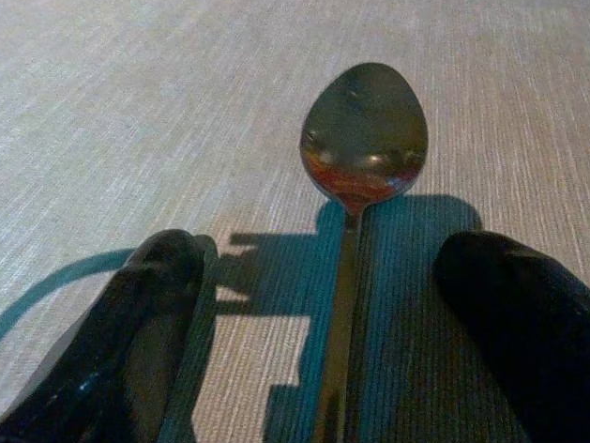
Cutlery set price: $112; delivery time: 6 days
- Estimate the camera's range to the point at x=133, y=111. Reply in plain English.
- The depth is 14.6 cm.
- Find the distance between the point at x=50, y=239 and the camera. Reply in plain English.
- 11.1 cm, roughly.
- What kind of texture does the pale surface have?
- Fine, thin lines
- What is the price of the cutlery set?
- The cutlery set costs $112.
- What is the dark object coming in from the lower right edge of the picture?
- It is one of the gripper's dark fingers.
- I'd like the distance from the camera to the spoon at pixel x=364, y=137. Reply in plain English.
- Approximately 11.0 cm.
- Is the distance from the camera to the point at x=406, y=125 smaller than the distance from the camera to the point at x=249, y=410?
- no
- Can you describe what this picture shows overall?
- A shiny metal spoon lies on a pale, finely textured surface, with its bowl pointing away from the camera. Two dark gripper fingers reach in from the lower left and lower right, on either side of the handle. Dark, teal-tinted shadows fall across the surface around them.
